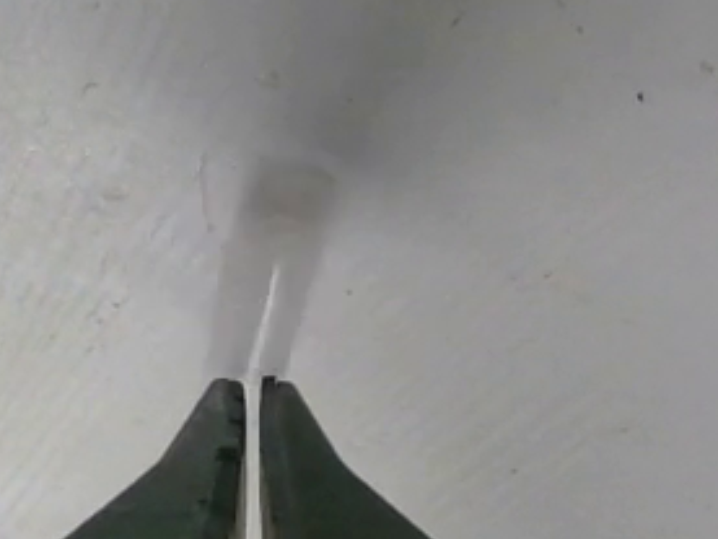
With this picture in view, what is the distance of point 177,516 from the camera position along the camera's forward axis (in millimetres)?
92

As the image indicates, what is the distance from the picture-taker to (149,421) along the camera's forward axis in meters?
0.20

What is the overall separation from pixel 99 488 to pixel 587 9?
0.484 feet

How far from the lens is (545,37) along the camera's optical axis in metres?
0.14

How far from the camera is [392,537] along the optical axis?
0.09m

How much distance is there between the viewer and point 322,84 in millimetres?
148

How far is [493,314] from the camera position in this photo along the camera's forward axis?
0.586ft

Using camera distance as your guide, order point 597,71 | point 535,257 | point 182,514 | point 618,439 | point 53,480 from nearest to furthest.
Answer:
point 182,514 < point 597,71 < point 535,257 < point 618,439 < point 53,480

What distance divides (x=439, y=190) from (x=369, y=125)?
0.02 meters

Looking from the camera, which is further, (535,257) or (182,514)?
(535,257)

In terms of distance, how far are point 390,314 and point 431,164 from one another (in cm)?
3.3

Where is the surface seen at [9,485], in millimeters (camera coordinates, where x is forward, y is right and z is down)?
(223, -80, 49)

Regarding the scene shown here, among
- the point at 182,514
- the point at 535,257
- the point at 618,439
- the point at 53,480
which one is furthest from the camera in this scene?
the point at 53,480

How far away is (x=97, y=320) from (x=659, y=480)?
0.382 ft

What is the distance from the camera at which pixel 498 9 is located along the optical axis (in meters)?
0.14

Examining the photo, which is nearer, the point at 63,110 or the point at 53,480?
the point at 63,110

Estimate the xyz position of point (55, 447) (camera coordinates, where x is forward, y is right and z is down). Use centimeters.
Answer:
(21.2, -6.5, 3.8)

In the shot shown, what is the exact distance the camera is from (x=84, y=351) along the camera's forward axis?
0.624ft

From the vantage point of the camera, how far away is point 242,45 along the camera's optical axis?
5.67 inches

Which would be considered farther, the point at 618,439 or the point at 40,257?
the point at 618,439

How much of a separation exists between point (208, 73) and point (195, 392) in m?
0.07

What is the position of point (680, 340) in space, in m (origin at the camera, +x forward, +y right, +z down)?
(0.181, 0.055, 0.012)

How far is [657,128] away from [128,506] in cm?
9.7
